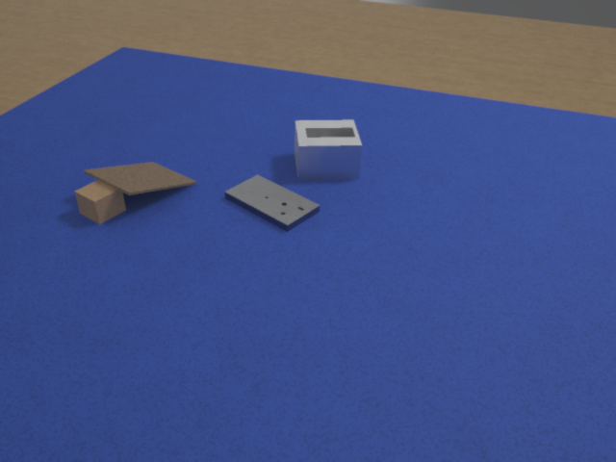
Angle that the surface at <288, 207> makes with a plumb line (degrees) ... 87
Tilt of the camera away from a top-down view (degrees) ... 54
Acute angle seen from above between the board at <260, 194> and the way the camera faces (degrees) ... 50
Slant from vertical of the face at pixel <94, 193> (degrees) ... 90
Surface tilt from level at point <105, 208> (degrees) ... 90
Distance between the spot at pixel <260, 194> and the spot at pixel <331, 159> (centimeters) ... 12.1
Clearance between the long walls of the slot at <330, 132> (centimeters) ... 3.1
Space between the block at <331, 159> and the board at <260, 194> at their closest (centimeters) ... 4.2
